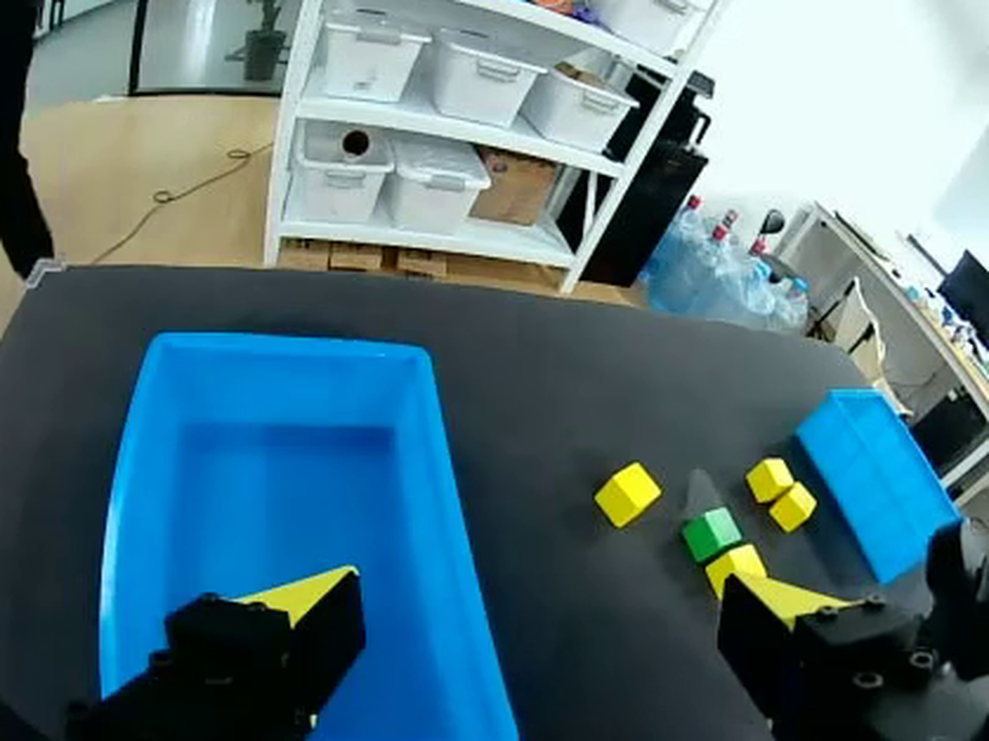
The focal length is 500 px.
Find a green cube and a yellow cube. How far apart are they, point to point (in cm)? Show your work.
Green cube: at (714, 532), depth ≈ 34.6 cm
Yellow cube: at (629, 489), depth ≈ 34.1 cm
Offset across the image ≈ 7.6 cm
Depth offset = 34.6 - 34.1 = 0.5 cm
Straight-line distance = √(offset across the image² + depth offset²) = √(7.6² + 0.5²) = 7.6 cm
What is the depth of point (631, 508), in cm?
34.0
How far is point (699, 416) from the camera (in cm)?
48.4
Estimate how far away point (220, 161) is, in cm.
157.7
